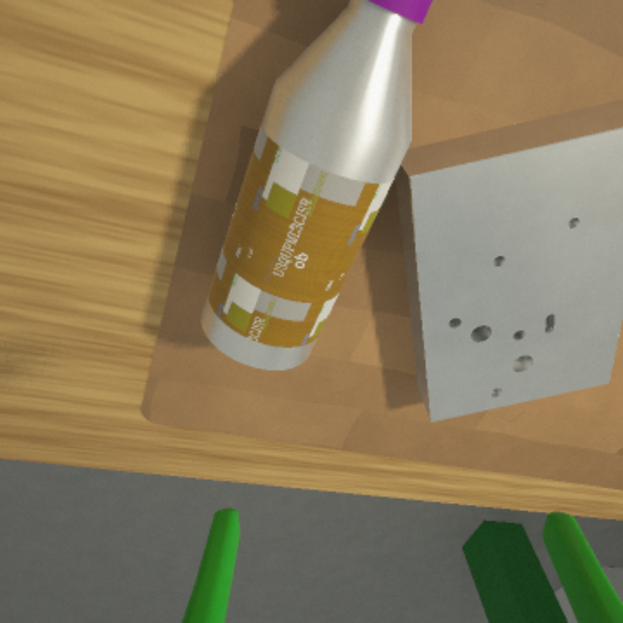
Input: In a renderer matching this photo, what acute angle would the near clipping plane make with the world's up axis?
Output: 53 deg
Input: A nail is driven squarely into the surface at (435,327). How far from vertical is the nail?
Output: 0 deg
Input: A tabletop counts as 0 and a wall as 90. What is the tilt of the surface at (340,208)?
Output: 11 deg
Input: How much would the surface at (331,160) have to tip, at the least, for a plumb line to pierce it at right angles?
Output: 10 deg
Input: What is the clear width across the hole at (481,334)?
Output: 1.2 cm
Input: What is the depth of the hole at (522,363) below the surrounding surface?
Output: 0.8 cm
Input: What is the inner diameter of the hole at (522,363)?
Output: 1.3 cm
